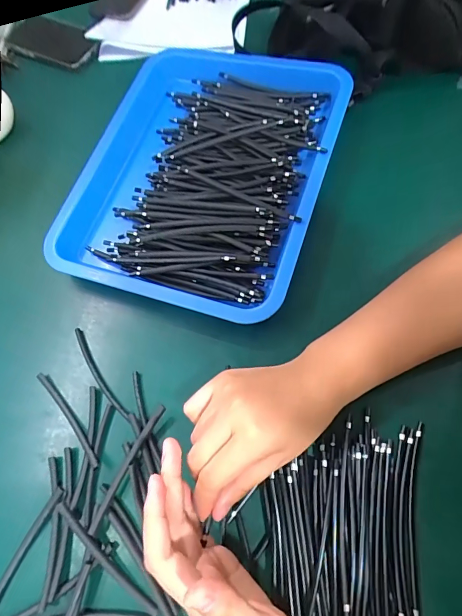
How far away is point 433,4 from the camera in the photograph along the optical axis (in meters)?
0.48

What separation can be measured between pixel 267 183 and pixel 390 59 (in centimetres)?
24.8

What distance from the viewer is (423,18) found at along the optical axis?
50.2cm

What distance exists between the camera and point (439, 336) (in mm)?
310

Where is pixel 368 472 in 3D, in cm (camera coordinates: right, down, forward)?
(11.0, 13.2, 31.3)

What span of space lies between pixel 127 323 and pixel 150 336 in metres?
0.03

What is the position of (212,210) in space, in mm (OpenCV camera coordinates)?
(-18, -99, 394)

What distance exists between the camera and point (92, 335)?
0.40 m

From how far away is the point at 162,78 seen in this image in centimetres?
51.1

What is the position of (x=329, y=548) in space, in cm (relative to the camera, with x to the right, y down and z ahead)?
(7.5, 18.4, 29.7)

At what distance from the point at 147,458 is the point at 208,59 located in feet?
1.56

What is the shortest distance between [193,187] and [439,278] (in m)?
0.25

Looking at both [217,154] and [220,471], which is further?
[217,154]

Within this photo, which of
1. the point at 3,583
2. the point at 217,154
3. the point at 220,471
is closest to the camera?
the point at 220,471

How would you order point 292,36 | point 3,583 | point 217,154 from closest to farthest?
point 3,583 → point 217,154 → point 292,36

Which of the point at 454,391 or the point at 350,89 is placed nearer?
the point at 454,391

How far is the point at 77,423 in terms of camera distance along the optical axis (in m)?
0.37

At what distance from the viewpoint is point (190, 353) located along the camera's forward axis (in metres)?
0.38

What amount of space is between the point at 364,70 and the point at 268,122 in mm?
137

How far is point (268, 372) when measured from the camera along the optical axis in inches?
12.30

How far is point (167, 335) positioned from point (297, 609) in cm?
24.7

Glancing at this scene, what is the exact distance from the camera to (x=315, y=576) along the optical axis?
0.945 ft

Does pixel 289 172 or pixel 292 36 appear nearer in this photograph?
pixel 289 172
